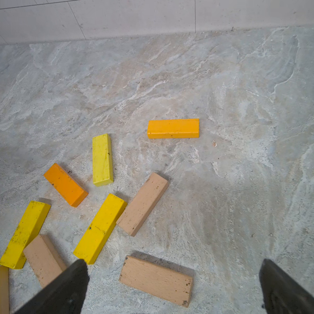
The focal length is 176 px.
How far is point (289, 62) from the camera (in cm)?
35.6
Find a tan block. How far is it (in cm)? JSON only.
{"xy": [155, 280], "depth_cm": 21.5}
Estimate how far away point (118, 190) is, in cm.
29.1
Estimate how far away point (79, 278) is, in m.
0.085
